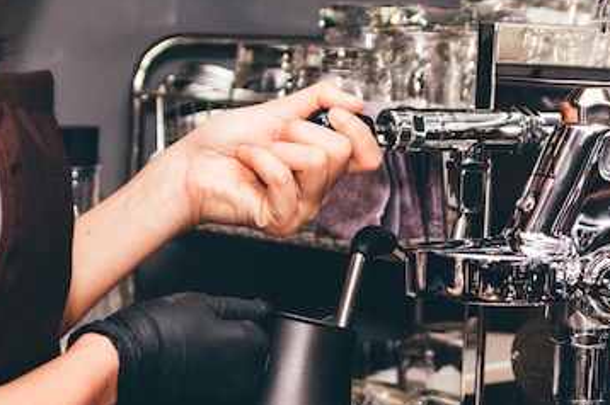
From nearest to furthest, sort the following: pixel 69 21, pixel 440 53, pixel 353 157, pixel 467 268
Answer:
1. pixel 467 268
2. pixel 353 157
3. pixel 440 53
4. pixel 69 21

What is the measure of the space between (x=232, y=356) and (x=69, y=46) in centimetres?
118

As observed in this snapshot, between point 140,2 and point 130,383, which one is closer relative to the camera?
point 130,383

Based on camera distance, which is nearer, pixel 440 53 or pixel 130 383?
pixel 130 383

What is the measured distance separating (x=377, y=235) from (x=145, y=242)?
0.22 meters

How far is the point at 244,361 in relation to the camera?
1245 mm

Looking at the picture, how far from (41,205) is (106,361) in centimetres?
13

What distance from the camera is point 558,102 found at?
4.48 feet

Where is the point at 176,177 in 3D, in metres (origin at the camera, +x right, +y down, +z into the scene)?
(-0.12, -0.02, 1.42)

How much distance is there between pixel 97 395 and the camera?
3.71 ft

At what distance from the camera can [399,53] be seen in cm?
178

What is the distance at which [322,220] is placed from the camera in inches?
71.7

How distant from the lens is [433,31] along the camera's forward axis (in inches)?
70.0

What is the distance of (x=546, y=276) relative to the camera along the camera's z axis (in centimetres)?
113

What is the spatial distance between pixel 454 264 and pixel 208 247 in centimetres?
128

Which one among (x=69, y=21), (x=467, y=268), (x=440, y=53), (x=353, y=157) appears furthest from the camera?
(x=69, y=21)

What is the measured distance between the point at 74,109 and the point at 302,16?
38cm

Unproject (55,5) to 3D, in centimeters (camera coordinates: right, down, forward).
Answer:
(-36, -29, 231)

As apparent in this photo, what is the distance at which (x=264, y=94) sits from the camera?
2042 millimetres

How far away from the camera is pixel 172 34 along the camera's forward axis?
7.63 feet

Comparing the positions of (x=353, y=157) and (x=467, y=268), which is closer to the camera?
(x=467, y=268)

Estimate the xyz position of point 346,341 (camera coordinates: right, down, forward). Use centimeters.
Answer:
(3, 11, 126)

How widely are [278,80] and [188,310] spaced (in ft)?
2.65
